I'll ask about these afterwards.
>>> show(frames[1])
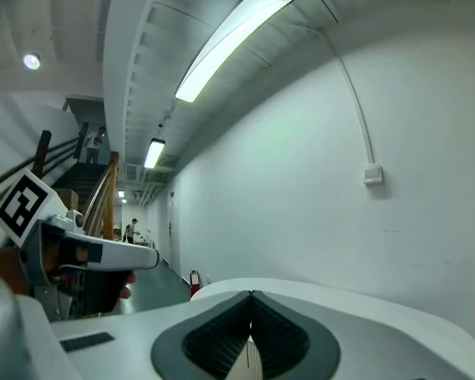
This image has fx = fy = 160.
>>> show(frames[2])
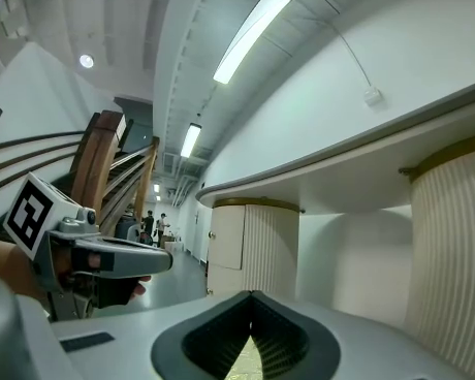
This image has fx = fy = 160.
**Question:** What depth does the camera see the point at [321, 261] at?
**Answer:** 0.70 metres

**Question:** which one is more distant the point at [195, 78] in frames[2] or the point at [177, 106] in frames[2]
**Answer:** the point at [177, 106] in frames[2]

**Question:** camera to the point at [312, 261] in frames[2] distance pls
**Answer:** 0.76 metres

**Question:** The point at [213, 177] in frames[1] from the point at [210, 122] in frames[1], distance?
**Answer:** 0.92 metres

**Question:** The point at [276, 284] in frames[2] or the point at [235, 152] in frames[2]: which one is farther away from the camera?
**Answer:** the point at [235, 152] in frames[2]

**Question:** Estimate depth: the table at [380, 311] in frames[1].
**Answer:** 0.34 metres

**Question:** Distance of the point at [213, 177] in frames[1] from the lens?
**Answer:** 1.92 metres

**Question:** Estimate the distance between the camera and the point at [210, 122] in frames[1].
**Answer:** 2.27 metres

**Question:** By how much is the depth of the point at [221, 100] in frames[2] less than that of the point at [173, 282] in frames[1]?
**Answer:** 0.37 metres

